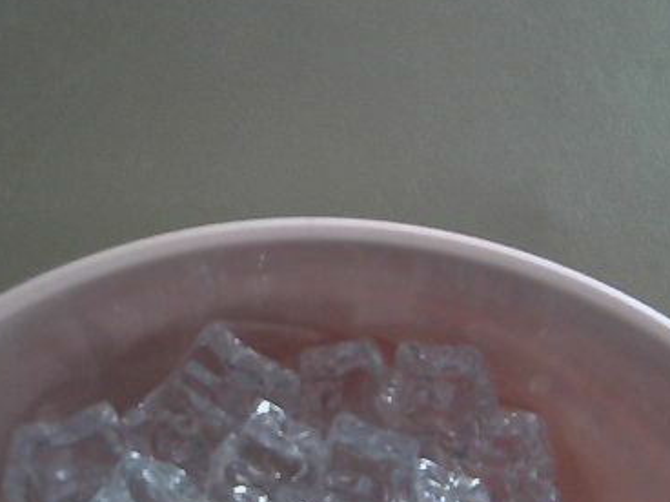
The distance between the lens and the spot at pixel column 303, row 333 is 7 inches.
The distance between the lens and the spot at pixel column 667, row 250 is 9 inches.
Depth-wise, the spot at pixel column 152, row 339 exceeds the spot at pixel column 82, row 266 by 2 inches.
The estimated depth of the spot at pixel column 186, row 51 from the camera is 9 inches.
